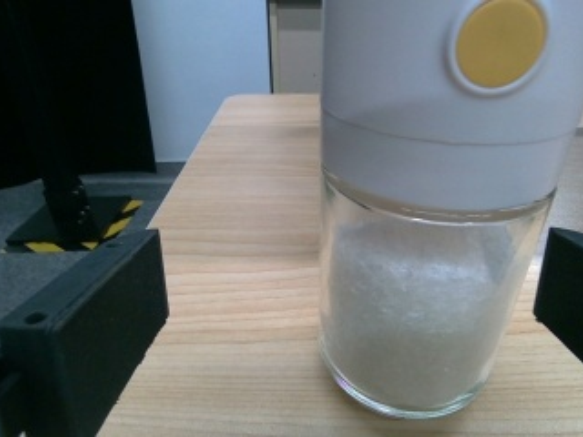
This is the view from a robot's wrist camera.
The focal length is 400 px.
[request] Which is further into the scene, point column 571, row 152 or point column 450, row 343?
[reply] Point column 571, row 152.
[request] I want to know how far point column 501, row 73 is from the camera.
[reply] About 7.9 centimetres.
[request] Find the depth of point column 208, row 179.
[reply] About 29.7 centimetres.
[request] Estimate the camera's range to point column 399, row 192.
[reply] About 9.7 centimetres.
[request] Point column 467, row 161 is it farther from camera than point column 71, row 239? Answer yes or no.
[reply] No.
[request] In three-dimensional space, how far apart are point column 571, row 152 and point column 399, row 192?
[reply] About 31.2 centimetres.
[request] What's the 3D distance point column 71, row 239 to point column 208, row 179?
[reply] About 117.7 centimetres.
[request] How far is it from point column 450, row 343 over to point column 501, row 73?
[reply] About 7.5 centimetres.
